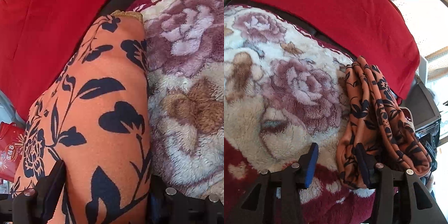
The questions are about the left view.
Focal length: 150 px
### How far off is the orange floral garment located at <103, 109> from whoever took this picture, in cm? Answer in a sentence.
The camera sees the orange floral garment located at <103, 109> at a depth of 10 centimetres.

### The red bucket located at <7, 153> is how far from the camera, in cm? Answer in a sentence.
The estimated depth of the red bucket located at <7, 153> from the camera is 62 centimetres.

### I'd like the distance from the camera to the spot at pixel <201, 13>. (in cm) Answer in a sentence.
The z-distance from the camera to the spot at pixel <201, 13> is 11 centimetres.

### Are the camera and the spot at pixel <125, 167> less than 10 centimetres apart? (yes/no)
yes

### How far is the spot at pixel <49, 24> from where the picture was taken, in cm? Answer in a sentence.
The picture puts the spot at pixel <49, 24> at a depth of 38 centimetres.

